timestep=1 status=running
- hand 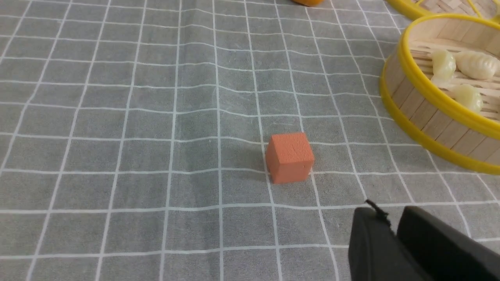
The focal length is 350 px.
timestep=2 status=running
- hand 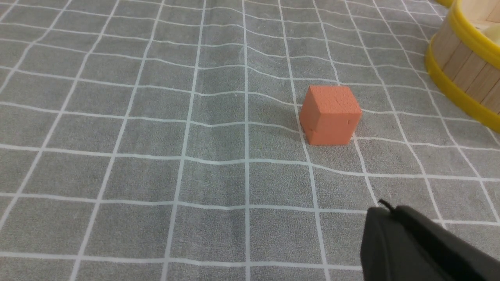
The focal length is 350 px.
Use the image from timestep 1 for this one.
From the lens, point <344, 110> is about forty-two centimetres away.
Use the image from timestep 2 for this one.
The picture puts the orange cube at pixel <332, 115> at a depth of twenty-seven centimetres.
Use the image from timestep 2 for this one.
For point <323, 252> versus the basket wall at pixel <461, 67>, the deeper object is the basket wall at pixel <461, 67>.
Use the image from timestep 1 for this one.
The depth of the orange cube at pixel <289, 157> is thirty-two centimetres.
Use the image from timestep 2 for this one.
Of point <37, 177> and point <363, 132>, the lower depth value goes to point <37, 177>.
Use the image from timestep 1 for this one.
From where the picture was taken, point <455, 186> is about thirty-seven centimetres away.
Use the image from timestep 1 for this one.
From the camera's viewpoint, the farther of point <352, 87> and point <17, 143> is point <352, 87>.
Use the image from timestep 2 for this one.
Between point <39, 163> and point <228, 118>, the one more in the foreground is point <39, 163>.
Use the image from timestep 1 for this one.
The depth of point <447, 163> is thirty-nine centimetres.
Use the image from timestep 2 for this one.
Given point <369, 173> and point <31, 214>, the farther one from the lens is point <369, 173>.
